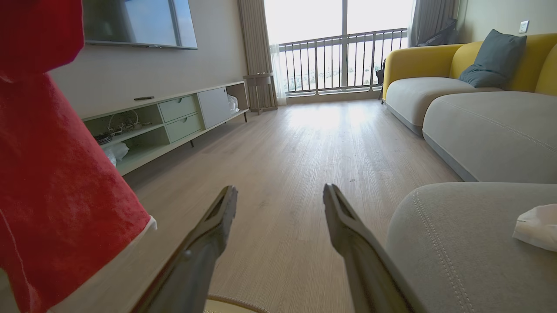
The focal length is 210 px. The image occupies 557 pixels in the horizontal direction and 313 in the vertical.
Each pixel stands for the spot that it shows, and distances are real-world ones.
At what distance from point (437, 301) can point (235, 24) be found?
12.145ft

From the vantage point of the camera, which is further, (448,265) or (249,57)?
(249,57)

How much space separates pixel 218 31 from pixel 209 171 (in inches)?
84.15

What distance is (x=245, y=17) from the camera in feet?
10.694

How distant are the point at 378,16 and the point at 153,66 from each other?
119.45 inches

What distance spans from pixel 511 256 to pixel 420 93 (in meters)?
1.580

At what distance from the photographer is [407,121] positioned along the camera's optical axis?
1.722m

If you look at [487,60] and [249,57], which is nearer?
[487,60]

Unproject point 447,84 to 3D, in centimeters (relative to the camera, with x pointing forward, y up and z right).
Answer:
(156.0, 53.5, 125.8)

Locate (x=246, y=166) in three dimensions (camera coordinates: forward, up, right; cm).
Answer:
(150.4, -7.3, -21.9)

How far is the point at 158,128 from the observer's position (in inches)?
59.72

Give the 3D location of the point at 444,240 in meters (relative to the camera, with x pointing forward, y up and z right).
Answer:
(0.319, -0.127, 0.252)

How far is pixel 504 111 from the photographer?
832 mm

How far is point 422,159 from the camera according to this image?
1291 mm

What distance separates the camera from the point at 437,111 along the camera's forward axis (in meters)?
1.248

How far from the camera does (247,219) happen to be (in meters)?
0.963

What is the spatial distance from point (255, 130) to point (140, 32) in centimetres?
128.6

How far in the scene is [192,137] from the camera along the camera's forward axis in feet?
5.806

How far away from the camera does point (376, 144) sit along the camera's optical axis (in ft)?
5.216

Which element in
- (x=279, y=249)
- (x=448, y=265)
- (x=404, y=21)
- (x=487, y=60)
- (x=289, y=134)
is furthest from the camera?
(x=404, y=21)

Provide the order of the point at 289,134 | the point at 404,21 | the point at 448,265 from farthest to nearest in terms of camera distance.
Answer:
the point at 404,21 > the point at 289,134 > the point at 448,265

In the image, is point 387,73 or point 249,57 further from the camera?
point 249,57

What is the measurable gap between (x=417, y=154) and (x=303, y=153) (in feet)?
2.411
